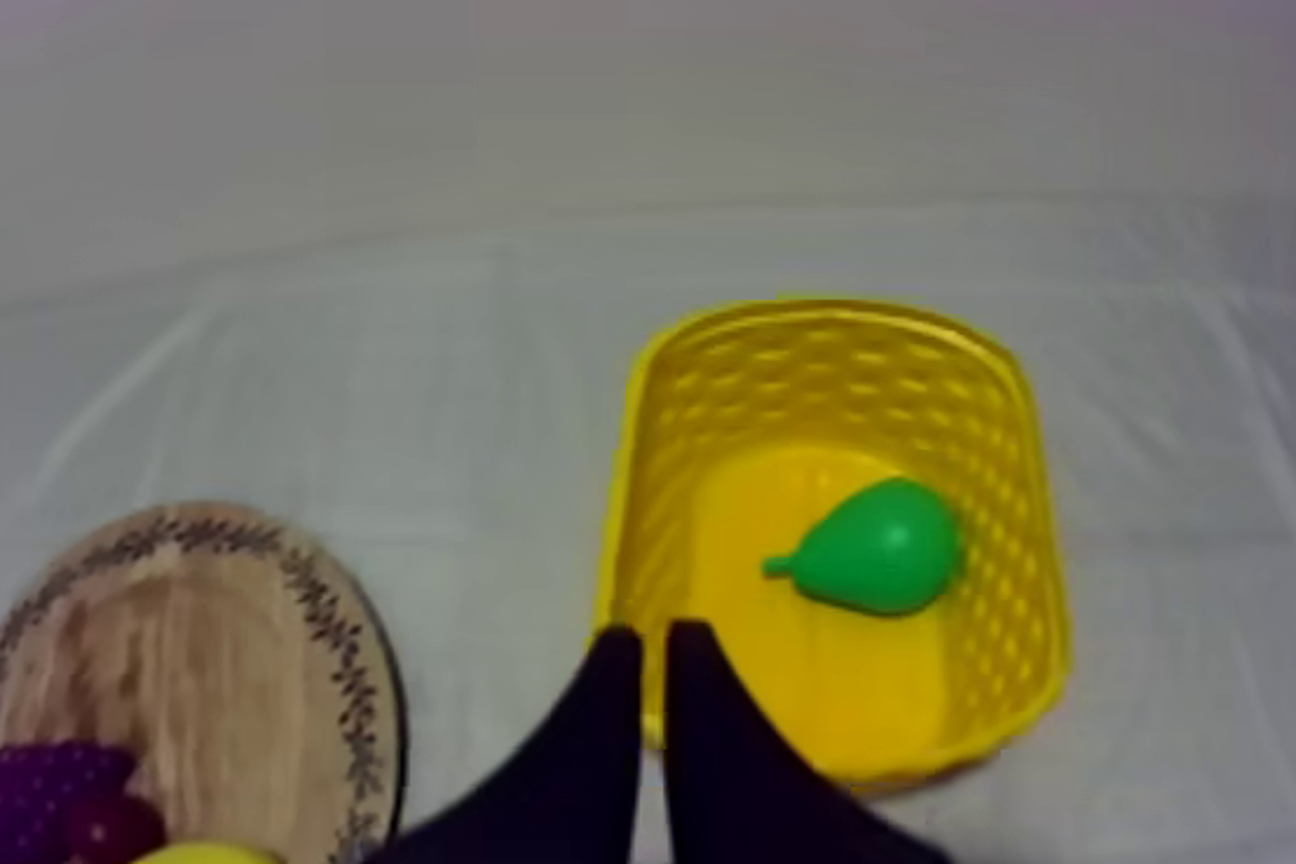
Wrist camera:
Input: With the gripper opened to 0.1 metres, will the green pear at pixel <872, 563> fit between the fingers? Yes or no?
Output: Yes.
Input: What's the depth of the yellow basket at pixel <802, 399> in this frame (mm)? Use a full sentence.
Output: The yellow basket at pixel <802, 399> lies at roughly 469 millimetres from the camera.
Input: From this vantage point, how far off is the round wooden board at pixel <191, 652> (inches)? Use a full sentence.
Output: Seen from the camera, the round wooden board at pixel <191, 652> lies at a depth of 17.3 inches.
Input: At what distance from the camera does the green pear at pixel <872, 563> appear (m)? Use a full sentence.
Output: From the lens, the green pear at pixel <872, 563> is about 0.413 metres away.
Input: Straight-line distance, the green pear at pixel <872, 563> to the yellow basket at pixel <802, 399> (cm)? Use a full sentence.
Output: The estimated distance from the yellow basket at pixel <802, 399> to the green pear at pixel <872, 563> is 9.9 centimetres.
